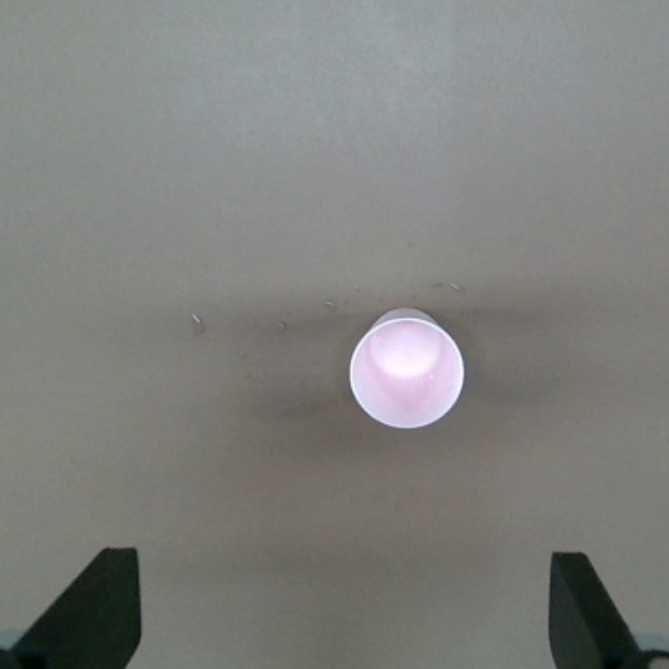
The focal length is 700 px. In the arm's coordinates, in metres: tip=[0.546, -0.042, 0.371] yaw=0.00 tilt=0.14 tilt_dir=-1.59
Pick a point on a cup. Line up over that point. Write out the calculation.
Cup: at (405, 364)
Where the gripper would land: (379, 271)
Gap right in the picture ≈ 0.018 m
Gap up in the picture ≈ -0.072 m
Picture right, in the arm's axes = (cos(yaw), sin(yaw)) = (cos(0.00), sin(0.00)) = (1.000, 0.000)
Picture up, in the arm's axes = (-sin(yaw), cos(yaw)) = (0.000, 1.000)
Move = gap right · picture right + gap up · picture up = 0.018 · (1.000, 0.000) + (-0.072) · (0.000, 1.000) = (0.018, -0.072) m
Goal = tip + move = (0.546, -0.042) + (0.018, -0.072) = (0.564, -0.114) m
Distance to move = √(0.018² + (-0.072)²) = 0.074 m
Lined up before moving (within 0.02 m)? 0.074 ≥ 0.02, so no
